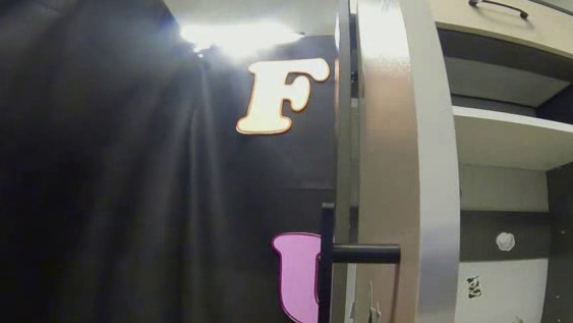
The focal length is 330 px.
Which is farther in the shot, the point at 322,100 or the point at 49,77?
the point at 322,100

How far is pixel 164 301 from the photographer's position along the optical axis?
0.75 meters

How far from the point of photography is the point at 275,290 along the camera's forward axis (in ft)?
2.68

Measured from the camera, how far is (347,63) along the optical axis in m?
0.38

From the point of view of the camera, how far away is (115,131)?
668mm

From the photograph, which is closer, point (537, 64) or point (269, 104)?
point (537, 64)

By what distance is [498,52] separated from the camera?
1.450ft

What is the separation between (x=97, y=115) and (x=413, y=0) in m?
0.66

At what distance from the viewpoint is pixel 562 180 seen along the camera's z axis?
53.2 centimetres

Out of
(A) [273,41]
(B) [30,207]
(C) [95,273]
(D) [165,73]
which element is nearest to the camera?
(B) [30,207]

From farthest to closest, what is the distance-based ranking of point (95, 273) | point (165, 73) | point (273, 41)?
point (273, 41) > point (165, 73) > point (95, 273)

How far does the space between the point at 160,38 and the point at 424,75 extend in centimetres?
88.3

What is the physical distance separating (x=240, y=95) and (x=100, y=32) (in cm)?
52.1

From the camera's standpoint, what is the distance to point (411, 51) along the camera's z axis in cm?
11.7

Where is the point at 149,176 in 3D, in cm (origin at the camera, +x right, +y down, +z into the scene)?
(-36.2, 3.6, 80.2)

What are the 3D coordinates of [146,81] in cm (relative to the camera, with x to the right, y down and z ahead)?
(-36.4, -24.7, 77.3)

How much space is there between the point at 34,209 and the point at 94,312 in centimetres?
28.5

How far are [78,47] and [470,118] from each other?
2.294 ft

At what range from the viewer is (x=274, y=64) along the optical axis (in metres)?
1.02

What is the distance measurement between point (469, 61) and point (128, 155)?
75.9 cm

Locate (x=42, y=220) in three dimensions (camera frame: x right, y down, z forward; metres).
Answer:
(-0.442, 0.098, 0.456)

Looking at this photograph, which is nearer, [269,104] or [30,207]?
[30,207]

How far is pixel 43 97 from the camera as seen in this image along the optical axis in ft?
1.48
